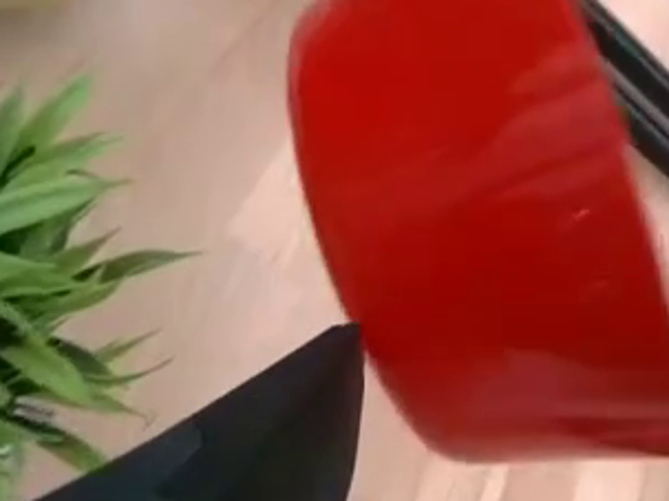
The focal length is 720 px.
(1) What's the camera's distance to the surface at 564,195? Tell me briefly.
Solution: Estimated at 90 millimeters.
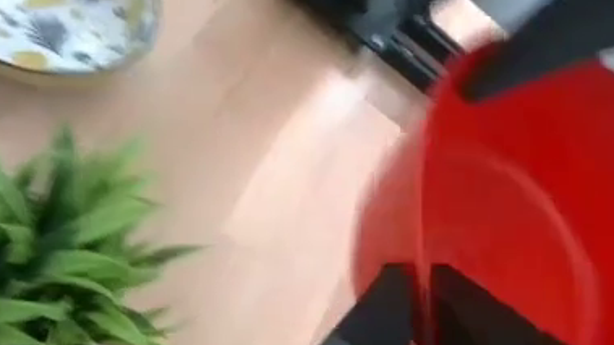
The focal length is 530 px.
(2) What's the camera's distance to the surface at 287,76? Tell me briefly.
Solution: Estimated at 472 millimeters.
